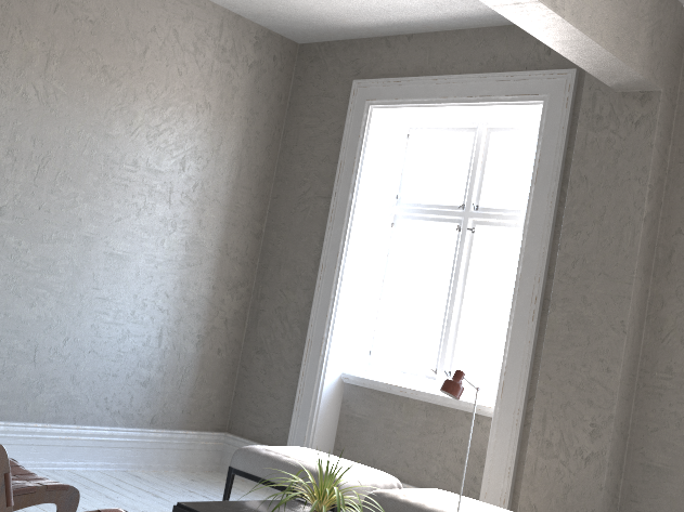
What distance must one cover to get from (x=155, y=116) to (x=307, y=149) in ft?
4.04

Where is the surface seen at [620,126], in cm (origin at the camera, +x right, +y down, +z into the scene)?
(153, -72, 530)

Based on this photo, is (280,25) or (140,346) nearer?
(140,346)

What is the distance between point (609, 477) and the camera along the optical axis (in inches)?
200

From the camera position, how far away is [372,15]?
641cm

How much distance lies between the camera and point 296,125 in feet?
23.8

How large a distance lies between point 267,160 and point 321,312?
130 cm

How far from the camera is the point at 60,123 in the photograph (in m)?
5.88

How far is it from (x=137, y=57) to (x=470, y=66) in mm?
2200

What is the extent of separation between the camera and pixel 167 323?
6.66m

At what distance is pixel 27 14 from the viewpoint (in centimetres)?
564

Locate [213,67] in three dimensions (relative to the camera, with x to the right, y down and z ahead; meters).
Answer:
(-0.92, -1.34, 6.75)

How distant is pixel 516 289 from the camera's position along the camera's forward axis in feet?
18.9

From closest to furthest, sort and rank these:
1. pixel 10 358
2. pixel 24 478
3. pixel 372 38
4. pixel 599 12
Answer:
pixel 24 478
pixel 599 12
pixel 10 358
pixel 372 38

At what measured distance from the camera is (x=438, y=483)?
616 cm

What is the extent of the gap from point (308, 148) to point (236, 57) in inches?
33.4

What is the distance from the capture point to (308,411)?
6.64 meters

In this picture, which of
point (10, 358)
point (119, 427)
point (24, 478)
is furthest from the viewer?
point (119, 427)

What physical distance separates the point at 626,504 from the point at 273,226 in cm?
326

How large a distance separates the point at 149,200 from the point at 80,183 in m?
0.55

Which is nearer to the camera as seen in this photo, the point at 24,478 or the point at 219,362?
the point at 24,478

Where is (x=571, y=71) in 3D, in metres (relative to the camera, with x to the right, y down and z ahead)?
(1.37, -1.10, 5.74)

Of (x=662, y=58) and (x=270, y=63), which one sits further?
(x=270, y=63)
